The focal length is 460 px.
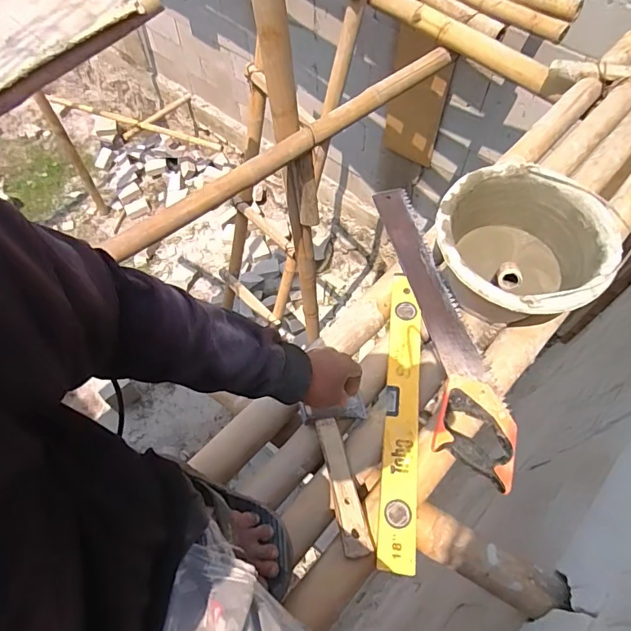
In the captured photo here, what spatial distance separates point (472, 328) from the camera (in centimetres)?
78.9

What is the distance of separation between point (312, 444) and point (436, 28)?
135.7 centimetres

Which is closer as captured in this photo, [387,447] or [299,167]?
[387,447]

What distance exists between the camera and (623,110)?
1.071 m

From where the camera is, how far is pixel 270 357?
1.560 ft

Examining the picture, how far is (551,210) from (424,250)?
0.213m

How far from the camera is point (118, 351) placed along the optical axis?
379mm

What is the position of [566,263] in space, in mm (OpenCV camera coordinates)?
(423, -87, 784)

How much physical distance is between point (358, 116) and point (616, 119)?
0.633 metres

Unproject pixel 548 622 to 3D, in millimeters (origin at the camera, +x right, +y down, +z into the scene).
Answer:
(317, 417, 640)

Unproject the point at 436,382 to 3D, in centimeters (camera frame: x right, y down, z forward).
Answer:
(19.8, 10.9, 75.9)

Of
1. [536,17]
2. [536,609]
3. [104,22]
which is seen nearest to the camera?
[536,609]

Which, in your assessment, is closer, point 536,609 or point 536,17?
point 536,609

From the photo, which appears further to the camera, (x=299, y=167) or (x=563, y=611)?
(x=299, y=167)

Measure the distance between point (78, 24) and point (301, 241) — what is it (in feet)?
2.942

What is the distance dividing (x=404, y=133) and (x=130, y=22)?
180.4cm

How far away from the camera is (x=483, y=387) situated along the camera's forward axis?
0.722 metres

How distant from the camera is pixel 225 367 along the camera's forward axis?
44.4 centimetres

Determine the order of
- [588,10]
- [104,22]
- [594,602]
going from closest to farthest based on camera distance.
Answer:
[594,602]
[104,22]
[588,10]

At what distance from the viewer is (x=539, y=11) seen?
1414 millimetres

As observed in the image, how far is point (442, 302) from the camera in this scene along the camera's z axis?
0.798 meters

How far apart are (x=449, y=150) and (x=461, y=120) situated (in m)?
0.200

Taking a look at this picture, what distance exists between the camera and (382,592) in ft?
6.737
